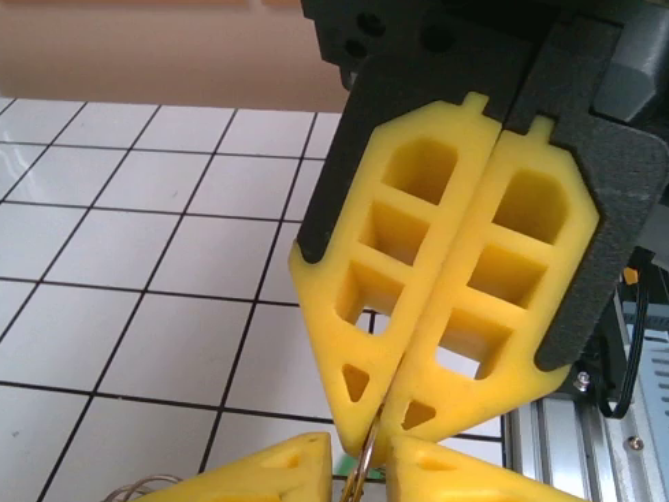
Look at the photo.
The real-world distance between the key at column 359, row 483 and the surface at column 502, row 378 is approximately 3.2 cm.
The direct distance between the surface at column 389, row 21 and the surface at column 121, row 311 works out to 41.0 cm.
The 3D distance between the surface at column 316, row 93 and the surface at column 539, row 370 comes to 65.6 cm.
Measured from the camera, the key at column 359, row 483 is 9.5 cm away.
Relative to the camera, the surface at column 316, row 93 sits at a depth of 70.3 cm.
The Euclidean distance from the surface at column 194, row 361 to the surface at column 442, row 219 measures 36.3 cm.
